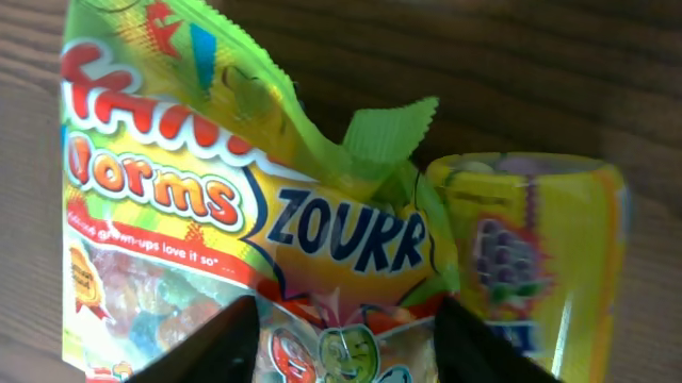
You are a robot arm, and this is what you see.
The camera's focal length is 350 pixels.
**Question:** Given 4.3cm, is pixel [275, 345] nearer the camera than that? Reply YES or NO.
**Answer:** NO

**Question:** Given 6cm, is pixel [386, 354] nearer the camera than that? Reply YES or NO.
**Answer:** NO

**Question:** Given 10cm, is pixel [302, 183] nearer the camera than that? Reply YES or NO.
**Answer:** YES

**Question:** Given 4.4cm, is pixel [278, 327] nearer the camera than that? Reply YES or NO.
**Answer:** NO

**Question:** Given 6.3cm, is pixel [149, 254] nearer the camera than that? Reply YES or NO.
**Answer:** NO

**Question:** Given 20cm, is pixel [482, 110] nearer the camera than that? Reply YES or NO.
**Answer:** YES

